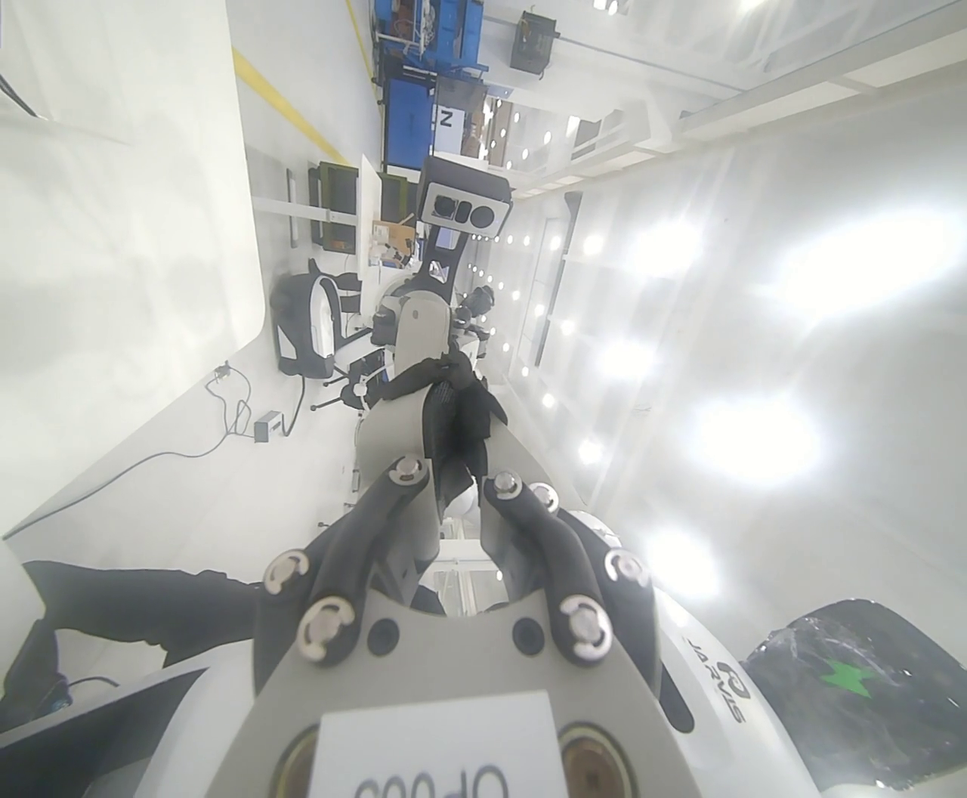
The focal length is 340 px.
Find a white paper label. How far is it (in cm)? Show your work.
Pixel: (495, 746)
Edge pixels: (318, 744), (557, 744)
Size in the image = 557 − 318 = 239 px
Real size ≈ 3.4 cm
Distance from the camera = focal length × real size ÷ size in the image = 340 × 3.4 ÷ 239 = 4.8 cm
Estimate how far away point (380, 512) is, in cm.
8.3
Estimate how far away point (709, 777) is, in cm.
28.8
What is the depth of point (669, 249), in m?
4.766
